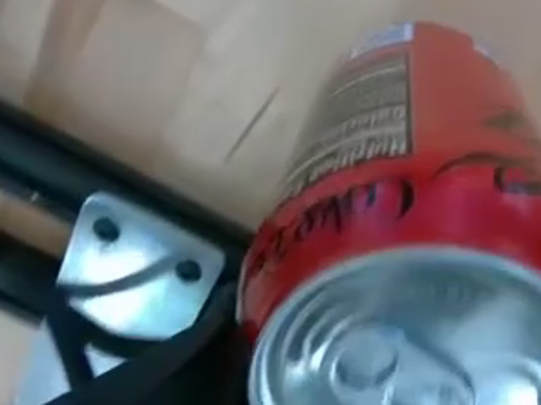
- How far back from the lens is the red Coca-Cola can located at column 421, row 252 (cm)? A rough figure will do. Use a full sentence.
- The camera's distance to the red Coca-Cola can located at column 421, row 252 comes out to 8 centimeters.
- How much farther into the scene does the spot at column 90, row 201 lie than the spot at column 218, row 385 (cm)? A rough figure will do. Use a full sentence.
- The spot at column 90, row 201 sits deeper in the scene than the spot at column 218, row 385, by 11 centimeters.
- Please tell me the depth of the spot at column 52, row 33 as seen from the camera. [cm] A rough figure will do. Use a full sentence.
- The distance between the lens and the spot at column 52, row 33 is 21 centimeters.
